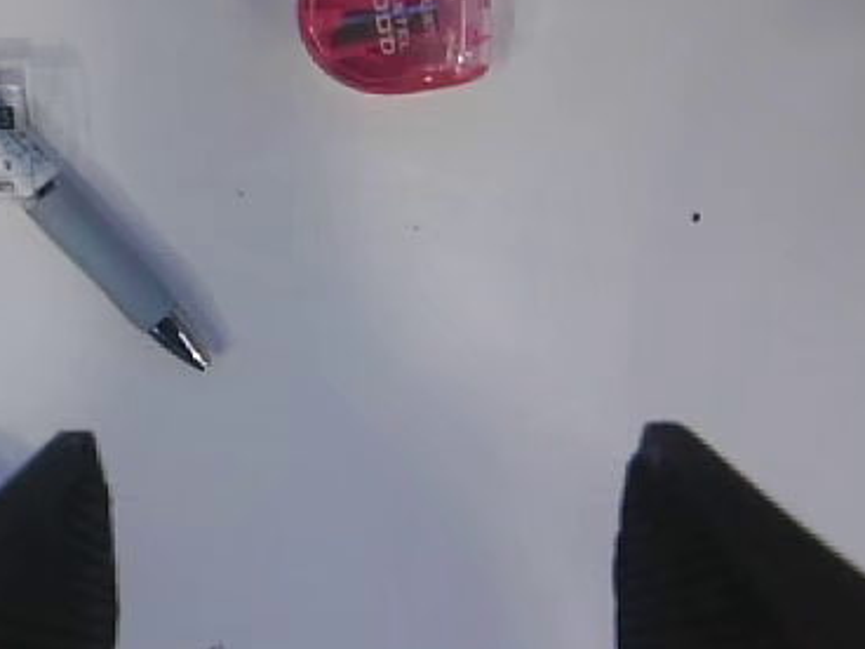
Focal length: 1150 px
Prompt: The glossy pink translucent pencil sharpener seen at (393, 10) within 2.4 inches of the fingers' ends?
Response: nope

